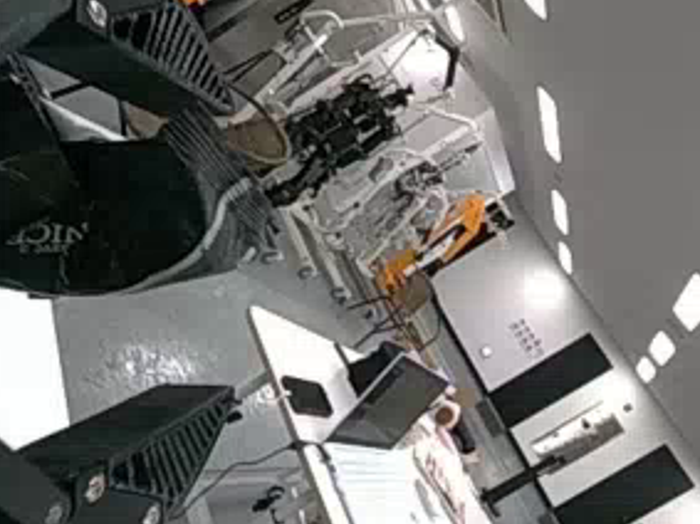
Prompt: Now find how far the packet near x=115, y=218 is from point x=223, y=500. Give it in m. Format: JSON
Response: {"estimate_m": 2.00}

Prompt: Now find how far point x=639, y=1 is from point x=263, y=213. Give it in m. Format: JSON
Response: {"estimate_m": 3.50}

Prompt: Now find how far point x=347, y=441 is from point x=674, y=122. Give it in m. Format: JSON
Response: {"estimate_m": 3.27}

Prompt: Now find how far point x=70, y=285 is from point x=505, y=362. Give it in m. Format: JSON
Response: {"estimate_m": 8.34}

Prompt: Let me know the depth of the packet near x=115, y=218. Give it in m. Format: JSON
Response: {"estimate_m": 0.18}

Prompt: Looking at this photo, what's the depth of point x=505, y=362 (m)? Format: JSON
Response: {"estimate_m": 8.00}

